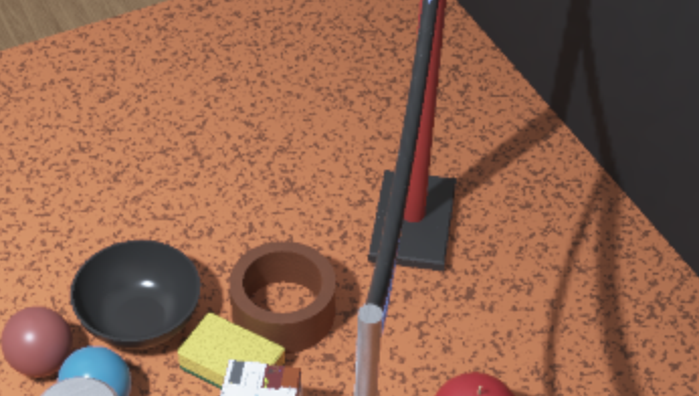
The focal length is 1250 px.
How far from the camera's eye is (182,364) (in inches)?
45.88

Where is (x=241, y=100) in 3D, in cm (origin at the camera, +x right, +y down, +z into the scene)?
(-12.3, -11.1, 143.2)

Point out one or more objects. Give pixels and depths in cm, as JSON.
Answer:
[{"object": "bowl", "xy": [136, 293], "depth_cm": 123.1}]

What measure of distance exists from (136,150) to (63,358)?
0.31 metres

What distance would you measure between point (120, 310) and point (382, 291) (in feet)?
1.50

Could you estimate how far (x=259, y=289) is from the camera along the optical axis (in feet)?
4.08

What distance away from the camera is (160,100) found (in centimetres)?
143.0

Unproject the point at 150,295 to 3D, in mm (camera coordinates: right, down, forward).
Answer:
(-197, 97, 1230)

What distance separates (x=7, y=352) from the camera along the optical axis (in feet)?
3.71

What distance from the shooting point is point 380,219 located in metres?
1.29

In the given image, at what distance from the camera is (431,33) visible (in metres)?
1.04

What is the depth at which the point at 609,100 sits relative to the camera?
1316 mm

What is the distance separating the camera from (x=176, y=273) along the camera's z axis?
4.020 feet
